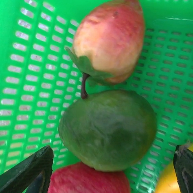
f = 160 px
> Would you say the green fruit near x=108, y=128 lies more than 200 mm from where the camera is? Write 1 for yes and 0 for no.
0
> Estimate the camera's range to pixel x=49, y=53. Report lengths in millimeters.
Approx. 120 mm.
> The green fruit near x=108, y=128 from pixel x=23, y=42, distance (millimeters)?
Approx. 78 mm.
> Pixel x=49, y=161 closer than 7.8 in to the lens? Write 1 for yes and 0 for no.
1
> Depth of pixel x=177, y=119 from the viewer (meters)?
Approx. 0.13 m.
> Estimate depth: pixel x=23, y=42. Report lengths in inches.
Approx. 4 in.
